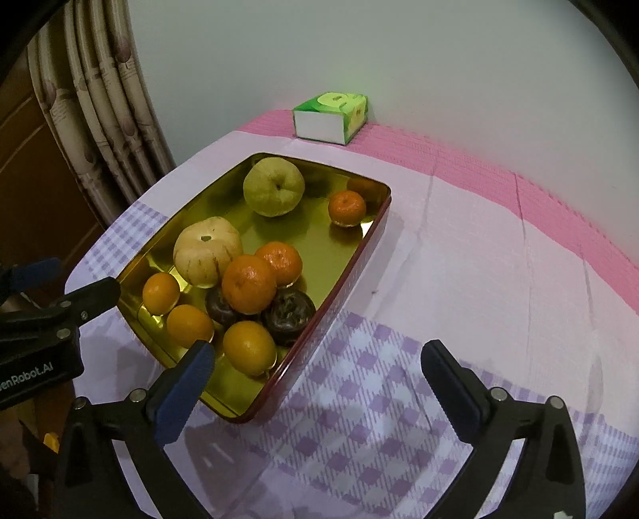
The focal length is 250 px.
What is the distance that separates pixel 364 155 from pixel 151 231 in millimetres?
327

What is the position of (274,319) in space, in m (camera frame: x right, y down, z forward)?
(-0.031, 0.035, 0.171)

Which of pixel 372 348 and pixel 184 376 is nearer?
pixel 184 376

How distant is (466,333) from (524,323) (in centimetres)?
7.8

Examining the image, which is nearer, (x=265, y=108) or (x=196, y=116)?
(x=265, y=108)

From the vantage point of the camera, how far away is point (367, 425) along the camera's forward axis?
0.479 feet

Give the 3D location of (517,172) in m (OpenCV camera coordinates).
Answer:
(0.375, -0.185, 0.321)

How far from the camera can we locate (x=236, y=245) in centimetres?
20.0

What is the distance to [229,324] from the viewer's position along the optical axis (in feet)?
0.586

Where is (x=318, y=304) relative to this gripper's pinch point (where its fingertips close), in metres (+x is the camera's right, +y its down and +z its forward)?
(-0.001, -0.009, 0.075)

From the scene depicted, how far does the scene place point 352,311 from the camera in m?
0.200

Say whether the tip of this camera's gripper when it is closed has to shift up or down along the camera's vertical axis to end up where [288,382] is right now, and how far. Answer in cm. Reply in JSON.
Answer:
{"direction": "down", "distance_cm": 3.6}

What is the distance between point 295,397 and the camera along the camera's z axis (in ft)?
0.529

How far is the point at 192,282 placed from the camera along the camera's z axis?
0.185 metres

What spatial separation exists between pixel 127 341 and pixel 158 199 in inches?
9.05

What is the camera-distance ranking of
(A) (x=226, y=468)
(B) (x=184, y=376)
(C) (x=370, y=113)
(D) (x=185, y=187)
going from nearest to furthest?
(B) (x=184, y=376)
(A) (x=226, y=468)
(D) (x=185, y=187)
(C) (x=370, y=113)

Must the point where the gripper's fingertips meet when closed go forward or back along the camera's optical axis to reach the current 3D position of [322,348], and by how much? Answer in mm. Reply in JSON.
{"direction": "forward", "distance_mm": 53}

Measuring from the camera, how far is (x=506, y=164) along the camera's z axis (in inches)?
12.86

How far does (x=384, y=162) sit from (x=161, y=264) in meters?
0.324

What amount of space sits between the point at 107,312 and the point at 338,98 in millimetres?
474

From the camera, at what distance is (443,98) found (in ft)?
1.023

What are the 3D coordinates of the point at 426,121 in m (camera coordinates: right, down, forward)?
(0.202, -0.279, 0.365)

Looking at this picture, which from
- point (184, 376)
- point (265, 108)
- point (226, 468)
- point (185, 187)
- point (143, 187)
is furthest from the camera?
point (143, 187)

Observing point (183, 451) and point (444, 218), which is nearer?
point (183, 451)

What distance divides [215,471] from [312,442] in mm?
79

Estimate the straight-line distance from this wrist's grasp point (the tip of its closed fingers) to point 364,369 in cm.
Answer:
6.5

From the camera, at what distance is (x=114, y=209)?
766 mm
